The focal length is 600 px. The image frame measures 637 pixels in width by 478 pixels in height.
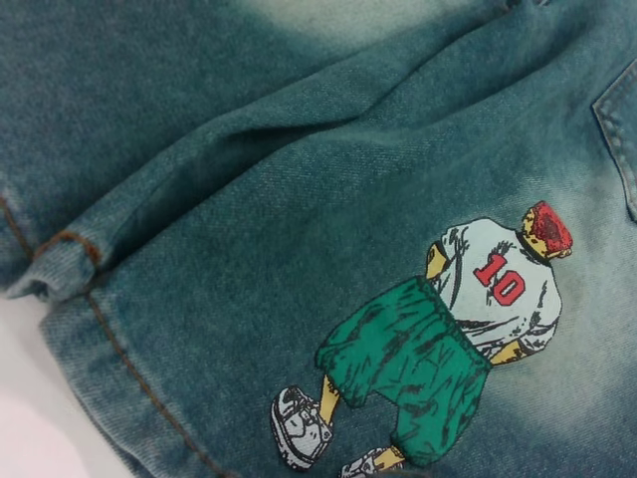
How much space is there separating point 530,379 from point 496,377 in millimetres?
17

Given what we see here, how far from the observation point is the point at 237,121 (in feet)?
0.678

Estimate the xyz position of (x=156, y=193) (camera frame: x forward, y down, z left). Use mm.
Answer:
(189, -15, 48)

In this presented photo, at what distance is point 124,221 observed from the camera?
18.0 cm

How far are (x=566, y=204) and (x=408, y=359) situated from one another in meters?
0.120

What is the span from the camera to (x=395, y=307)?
23.5cm

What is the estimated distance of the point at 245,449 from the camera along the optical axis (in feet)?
0.642

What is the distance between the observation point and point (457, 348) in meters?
0.242

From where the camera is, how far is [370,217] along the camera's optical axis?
236 mm

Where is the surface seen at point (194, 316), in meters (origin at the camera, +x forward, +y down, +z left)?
(0.196, 0.024, 0.038)

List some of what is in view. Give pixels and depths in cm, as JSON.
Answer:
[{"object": "stitched hem", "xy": [69, 244], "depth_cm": 16.6}]

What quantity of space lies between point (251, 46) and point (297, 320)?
0.112m

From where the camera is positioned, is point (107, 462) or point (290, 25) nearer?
point (107, 462)

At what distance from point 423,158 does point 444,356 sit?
0.078 metres

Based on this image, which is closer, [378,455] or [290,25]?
[378,455]

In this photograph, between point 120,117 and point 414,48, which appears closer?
point 120,117

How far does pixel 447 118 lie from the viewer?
242 millimetres

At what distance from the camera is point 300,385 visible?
0.688 feet
